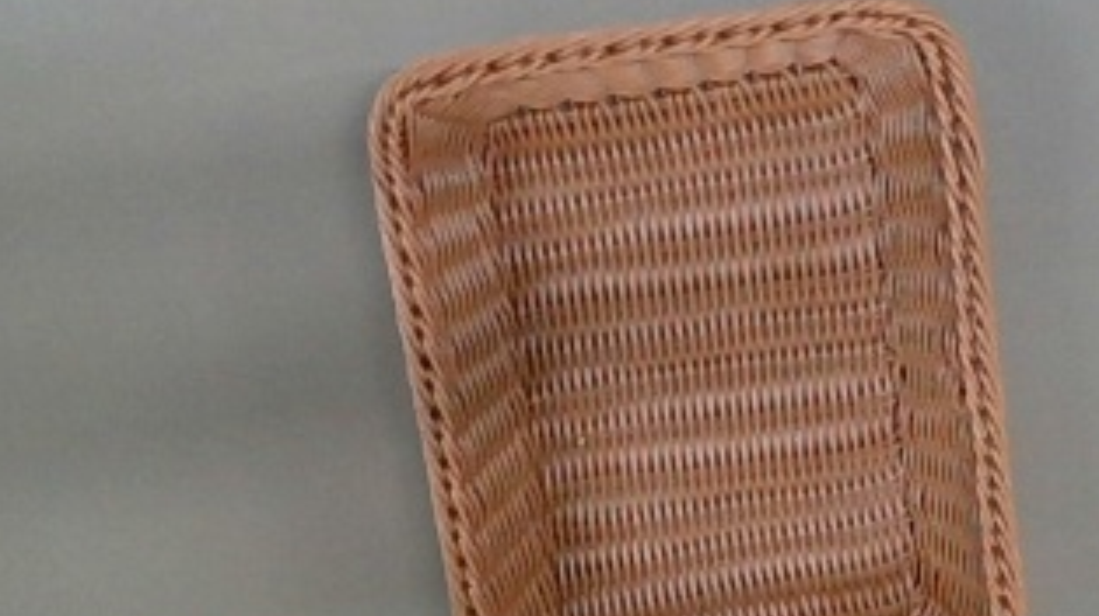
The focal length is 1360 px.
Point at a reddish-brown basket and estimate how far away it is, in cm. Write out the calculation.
Location: (691, 281)
Edges: (426, 444), (994, 366)
Apparent size = sqrt((994 - 426)^2 + (444 - 366)^2) = 573 px
Real size ≈ 24.1 cm
Depth = focal length * real size / apparent size = 1360 * 24.1 / 573 = 57.2 cm
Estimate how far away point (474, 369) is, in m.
0.594
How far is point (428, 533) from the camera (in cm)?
64.2
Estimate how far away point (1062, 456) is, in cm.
63.1
